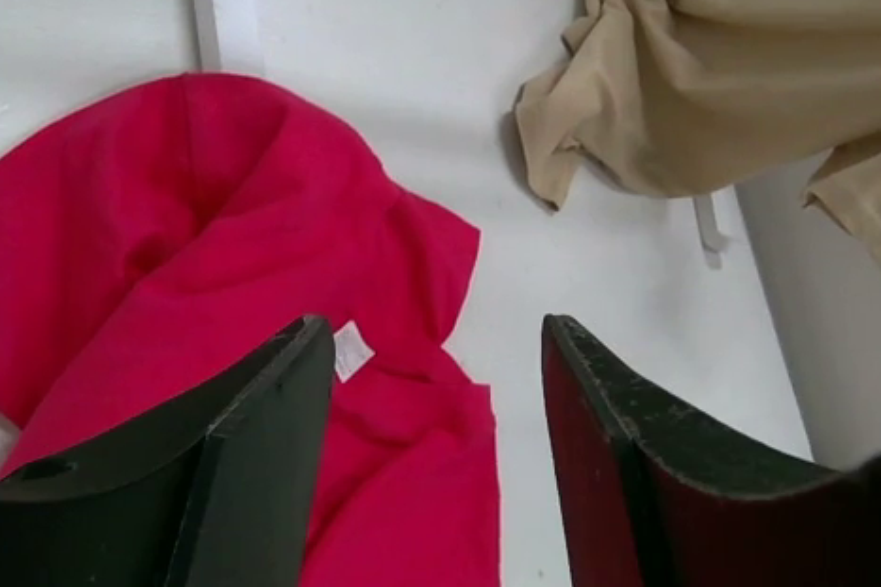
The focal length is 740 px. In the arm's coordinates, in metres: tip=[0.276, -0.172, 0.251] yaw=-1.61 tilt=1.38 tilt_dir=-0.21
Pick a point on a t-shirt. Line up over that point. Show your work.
T-shirt: at (195, 212)
Where the gripper would land: (92, 463)
Error right in the picture ≈ 0.018 m
Error up in the picture ≈ 0.118 m
Picture right, in the arm's axes = (cos(yaw), sin(yaw)) = (cos(-1.61), sin(-1.61)) = (-0.039, -0.999)
Picture up, in the arm's axes = (-sin(yaw), cos(yaw)) = (0.999, -0.039)
Move = error right × picture right + error up × picture up = 0.018 × (-0.039, -0.999) + 0.118 × (0.999, -0.039) = (0.117, -0.023) m
Goal = tip + move = (0.276, -0.172) + (0.117, -0.023) = (0.393, -0.195) m
Distance to move = √(0.117² + (-0.023)²) = 0.119 m
Already lined up (within 0.02 m)? 0.119 ≥ 0.02, so no
